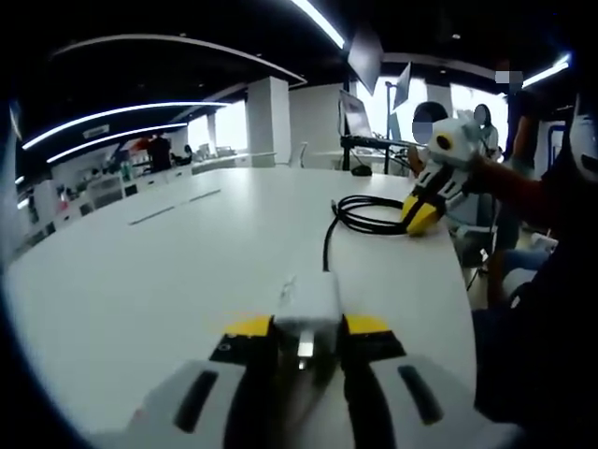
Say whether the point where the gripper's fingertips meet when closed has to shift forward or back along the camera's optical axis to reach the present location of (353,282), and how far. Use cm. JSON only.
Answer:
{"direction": "forward", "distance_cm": 4.5}

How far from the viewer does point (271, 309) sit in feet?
0.469

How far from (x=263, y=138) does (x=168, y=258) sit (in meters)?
4.427

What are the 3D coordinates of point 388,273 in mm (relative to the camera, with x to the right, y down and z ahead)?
(82, 47, 178)

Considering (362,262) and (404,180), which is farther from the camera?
(404,180)

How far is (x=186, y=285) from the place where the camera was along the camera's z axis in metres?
0.164

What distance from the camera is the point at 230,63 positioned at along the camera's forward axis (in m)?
2.641

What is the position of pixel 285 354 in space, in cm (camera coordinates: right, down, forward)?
(-1.1, 7.7, 9.9)

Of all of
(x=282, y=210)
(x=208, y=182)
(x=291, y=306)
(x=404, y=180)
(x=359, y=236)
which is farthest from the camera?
(x=208, y=182)

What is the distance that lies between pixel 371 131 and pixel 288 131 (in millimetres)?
3837

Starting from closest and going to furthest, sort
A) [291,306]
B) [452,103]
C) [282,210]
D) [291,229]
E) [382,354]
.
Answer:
[382,354] → [291,306] → [291,229] → [282,210] → [452,103]

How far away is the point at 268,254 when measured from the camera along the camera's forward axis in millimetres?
220

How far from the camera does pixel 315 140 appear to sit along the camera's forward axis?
4747 mm

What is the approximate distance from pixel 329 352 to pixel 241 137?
5973 mm

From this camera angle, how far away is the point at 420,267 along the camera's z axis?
18.1 centimetres

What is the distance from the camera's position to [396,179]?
662mm

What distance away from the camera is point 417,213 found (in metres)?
0.230

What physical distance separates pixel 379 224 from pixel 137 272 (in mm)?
334

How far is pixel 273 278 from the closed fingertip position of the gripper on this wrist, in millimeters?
61

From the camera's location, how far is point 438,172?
0.243 m

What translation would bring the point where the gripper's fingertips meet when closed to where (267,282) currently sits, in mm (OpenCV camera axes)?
(-31, 2, 50)

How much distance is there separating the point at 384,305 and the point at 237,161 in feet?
10.686

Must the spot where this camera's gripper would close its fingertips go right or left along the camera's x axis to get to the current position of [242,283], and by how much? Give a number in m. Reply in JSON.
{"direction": "left", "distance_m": 0.055}

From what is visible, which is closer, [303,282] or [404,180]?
[303,282]

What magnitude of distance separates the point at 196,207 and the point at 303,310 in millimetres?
410

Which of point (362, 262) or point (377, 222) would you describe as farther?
point (377, 222)

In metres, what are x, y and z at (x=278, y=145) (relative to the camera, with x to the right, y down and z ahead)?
(-0.573, -1.804, 4.211)
